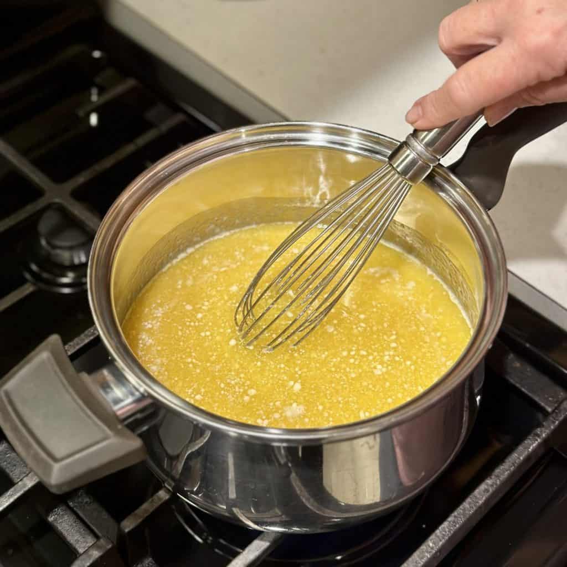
Please tell me the depth of the whisk @ [336, 243] as seen from the camera. Roughly is fine. Say it as you would aloud.

sixty-nine centimetres

Let me know the depth of the point at [311, 37]. Roughly is fine. Say it as you would aloud.

seventy-nine centimetres

Estimate, in the real 3D scene, the distance from the point at [392, 385] to the whisk @ [336, 243]. Roughly is fine. Say it as you would aloud.

ten centimetres

